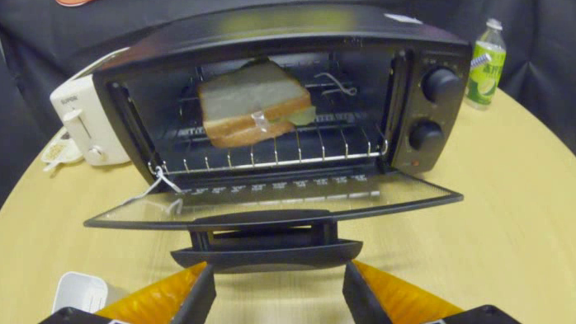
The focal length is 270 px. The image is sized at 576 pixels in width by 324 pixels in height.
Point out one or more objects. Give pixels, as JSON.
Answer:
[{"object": "lowered door", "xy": [274, 201]}, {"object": "sandwich", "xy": [253, 105]}]

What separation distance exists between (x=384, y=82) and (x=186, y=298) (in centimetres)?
22.0

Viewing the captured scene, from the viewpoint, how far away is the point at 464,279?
16.9 centimetres

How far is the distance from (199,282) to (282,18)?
0.253 m

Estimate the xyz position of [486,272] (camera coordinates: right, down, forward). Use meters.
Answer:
(0.181, 0.115, 0.168)

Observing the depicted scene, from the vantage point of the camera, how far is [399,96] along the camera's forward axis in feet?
0.642

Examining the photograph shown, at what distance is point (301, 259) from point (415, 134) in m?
0.161

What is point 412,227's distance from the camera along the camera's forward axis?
22.2 cm

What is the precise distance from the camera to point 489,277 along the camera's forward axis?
16.2cm

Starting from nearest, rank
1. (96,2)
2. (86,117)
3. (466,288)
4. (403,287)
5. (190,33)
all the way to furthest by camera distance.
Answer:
(403,287) → (466,288) → (190,33) → (86,117) → (96,2)

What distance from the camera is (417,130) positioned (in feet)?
0.703

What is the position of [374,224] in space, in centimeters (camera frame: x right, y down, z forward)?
(7.9, 6.6, 22.9)

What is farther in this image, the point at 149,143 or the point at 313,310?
the point at 149,143

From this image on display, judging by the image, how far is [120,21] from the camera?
0.436m

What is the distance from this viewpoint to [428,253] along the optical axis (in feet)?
0.649

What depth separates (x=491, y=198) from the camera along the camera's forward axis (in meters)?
0.233

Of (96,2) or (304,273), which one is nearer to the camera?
(304,273)

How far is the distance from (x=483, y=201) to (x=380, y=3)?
0.563m
